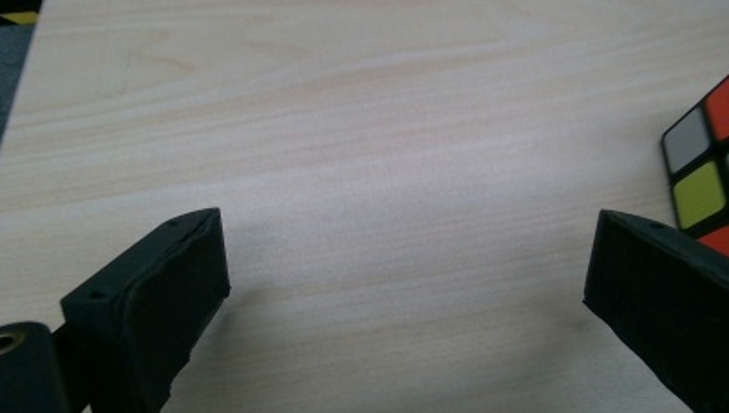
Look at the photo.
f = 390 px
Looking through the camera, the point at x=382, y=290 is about 10.9 centimetres away.
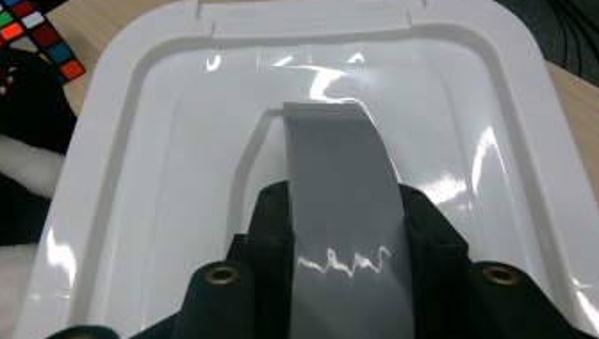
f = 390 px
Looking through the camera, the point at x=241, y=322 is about 5.9 centimetres away.
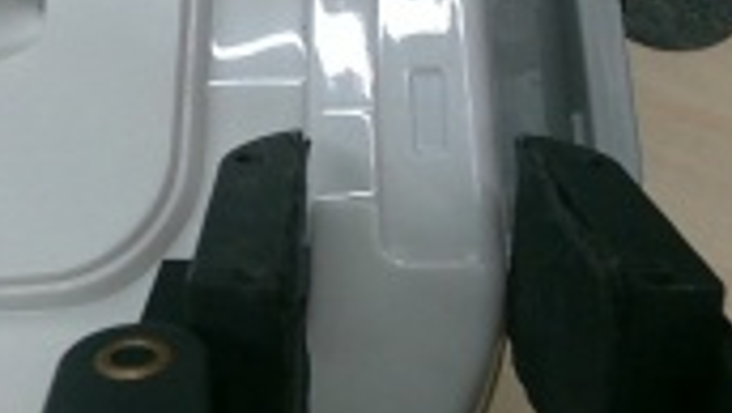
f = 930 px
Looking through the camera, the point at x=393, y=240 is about 10.5 centimetres away.
